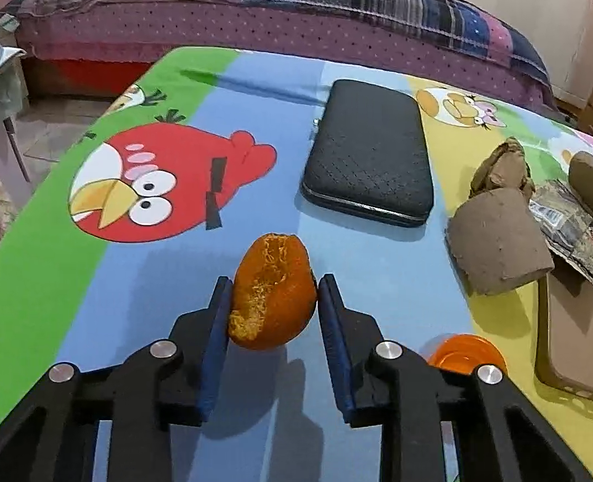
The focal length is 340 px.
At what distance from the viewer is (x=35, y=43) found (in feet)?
3.004

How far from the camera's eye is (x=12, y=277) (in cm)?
13.3

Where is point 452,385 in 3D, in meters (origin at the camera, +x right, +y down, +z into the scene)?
(0.038, 0.036, 0.072)

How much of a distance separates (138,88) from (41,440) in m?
0.306

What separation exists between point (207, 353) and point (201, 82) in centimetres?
27.8

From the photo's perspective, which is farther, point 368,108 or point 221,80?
point 221,80

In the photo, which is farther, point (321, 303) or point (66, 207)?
point (66, 207)

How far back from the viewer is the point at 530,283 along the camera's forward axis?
0.174m

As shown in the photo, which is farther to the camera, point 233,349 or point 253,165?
point 253,165

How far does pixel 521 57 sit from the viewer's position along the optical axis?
77.5 centimetres

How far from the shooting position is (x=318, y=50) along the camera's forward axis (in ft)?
2.937

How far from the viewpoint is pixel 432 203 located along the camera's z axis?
0.193 meters

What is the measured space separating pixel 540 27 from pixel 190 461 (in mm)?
2853

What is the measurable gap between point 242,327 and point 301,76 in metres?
0.280

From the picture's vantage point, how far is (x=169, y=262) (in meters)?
0.158

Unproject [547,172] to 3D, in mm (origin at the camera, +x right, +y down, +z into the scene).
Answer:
(245, -57, 260)

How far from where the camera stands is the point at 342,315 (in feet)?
0.314
